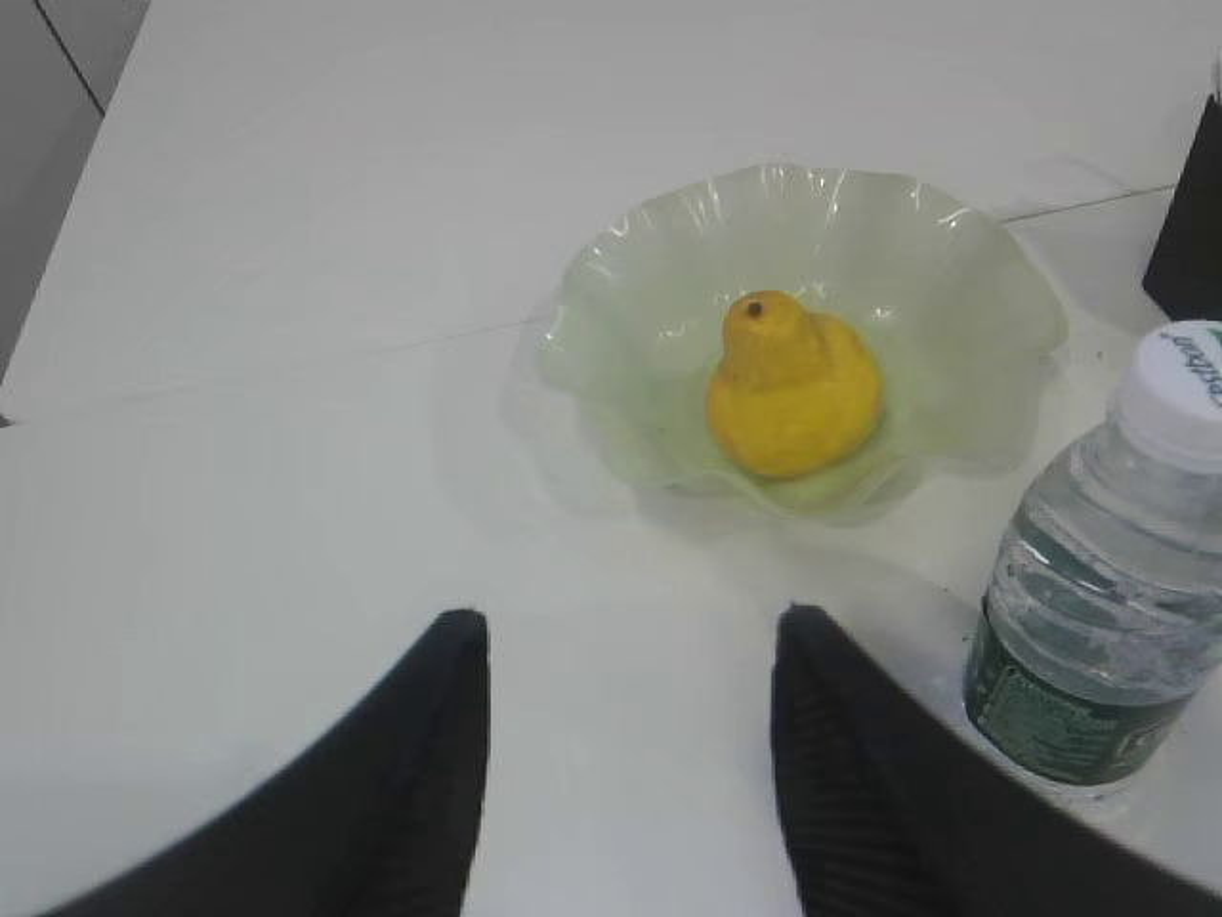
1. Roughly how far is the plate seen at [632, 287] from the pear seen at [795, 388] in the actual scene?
approximately 12.3 centimetres
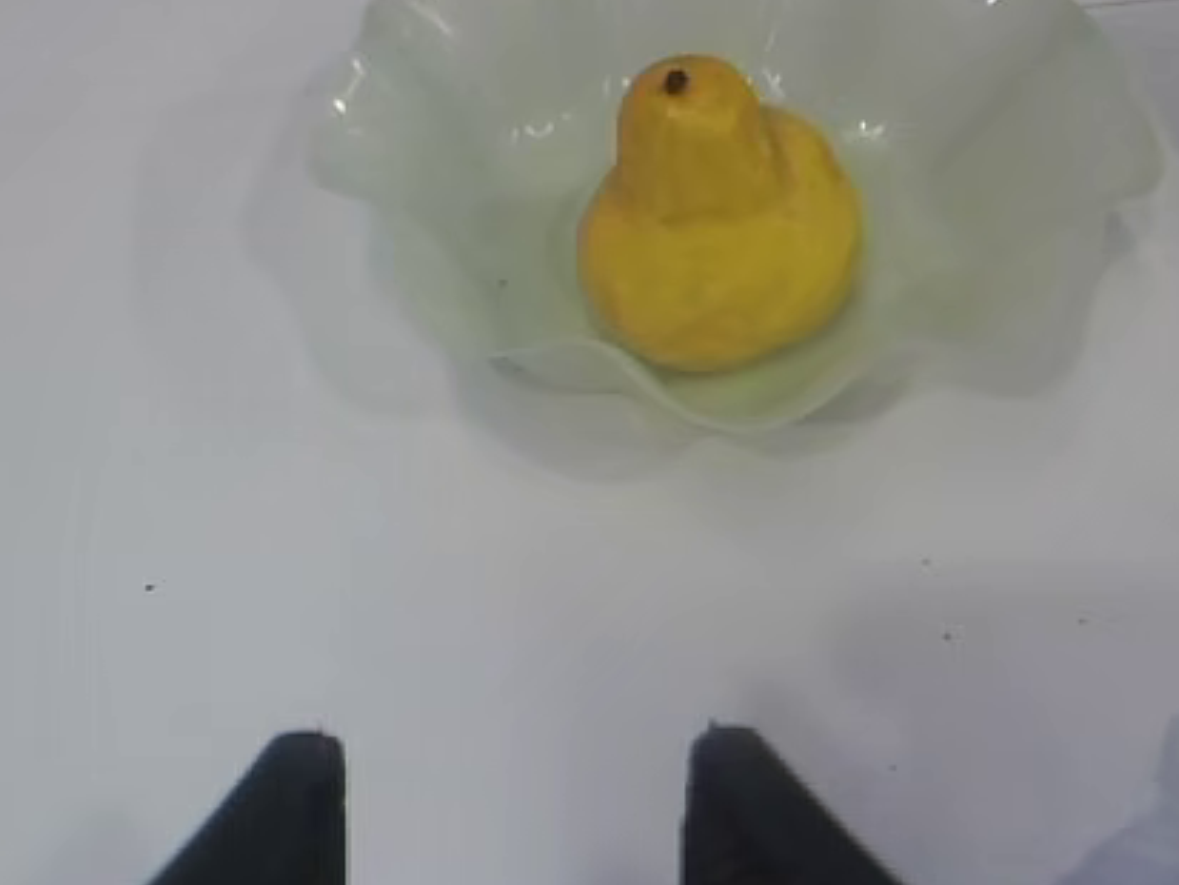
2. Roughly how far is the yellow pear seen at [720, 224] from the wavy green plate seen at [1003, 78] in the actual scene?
approximately 12.1 centimetres
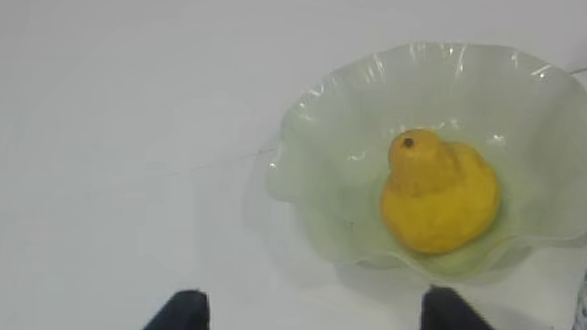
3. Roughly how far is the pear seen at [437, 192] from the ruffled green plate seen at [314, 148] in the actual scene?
approximately 11.6 centimetres
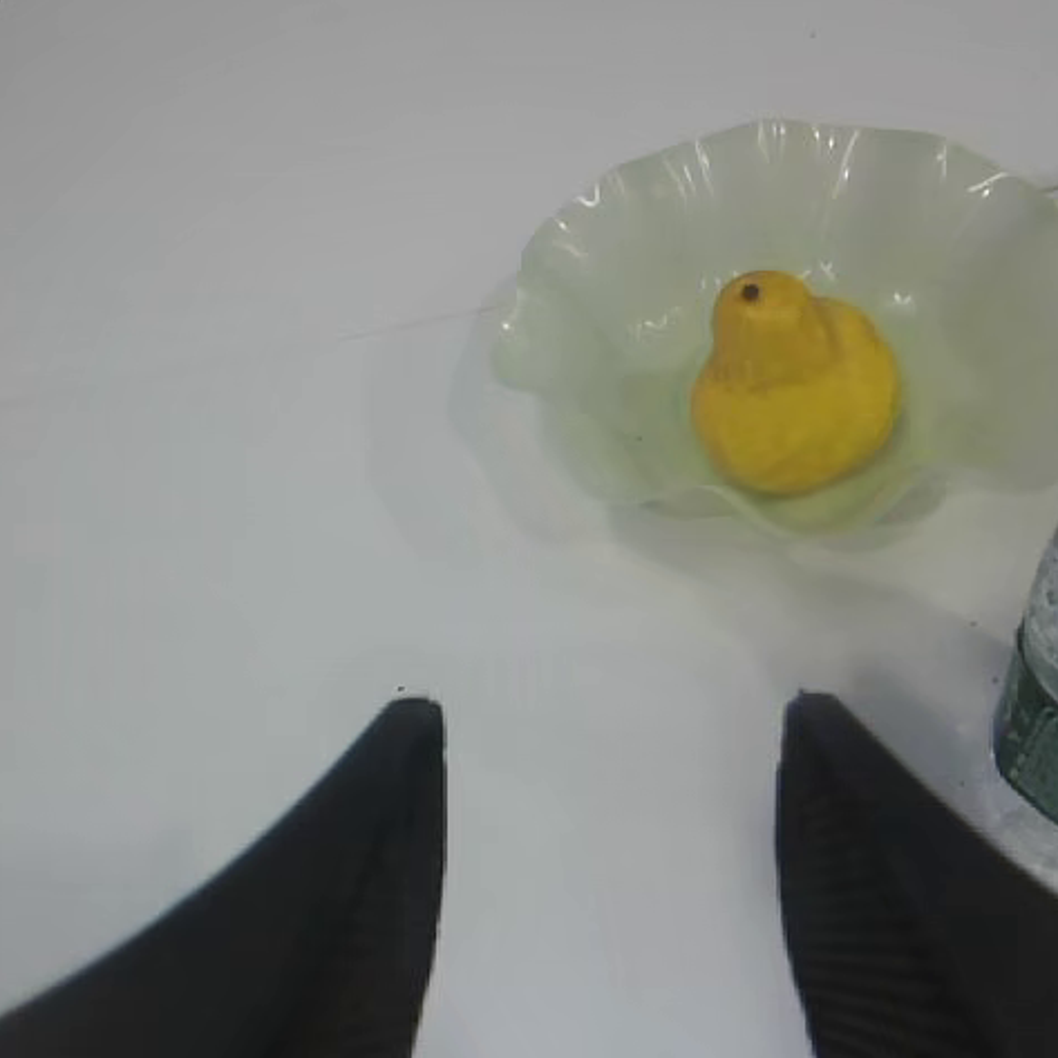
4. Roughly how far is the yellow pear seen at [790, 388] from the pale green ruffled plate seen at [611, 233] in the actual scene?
approximately 12.8 centimetres
